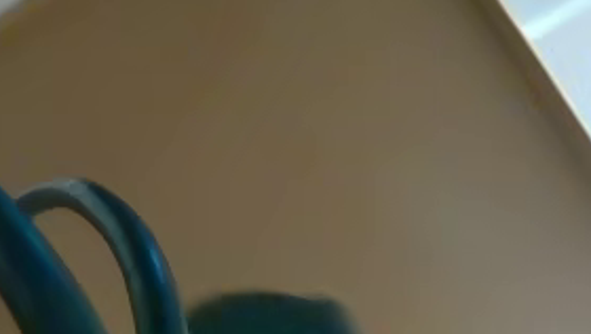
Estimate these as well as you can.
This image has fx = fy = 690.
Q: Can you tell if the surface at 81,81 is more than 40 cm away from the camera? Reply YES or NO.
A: YES.
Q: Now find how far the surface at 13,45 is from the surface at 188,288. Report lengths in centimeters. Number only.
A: 41.1
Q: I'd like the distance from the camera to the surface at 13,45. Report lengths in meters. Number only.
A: 0.901
